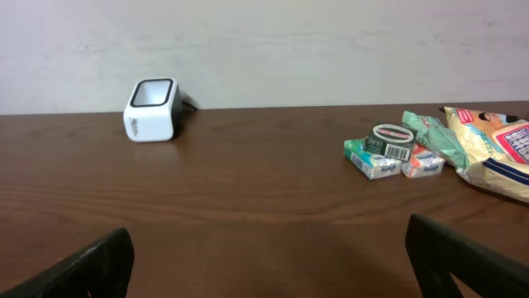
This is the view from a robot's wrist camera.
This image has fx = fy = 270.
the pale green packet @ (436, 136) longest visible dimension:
11.5 cm
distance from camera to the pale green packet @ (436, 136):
39.5 cm
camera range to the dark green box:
37.4 cm
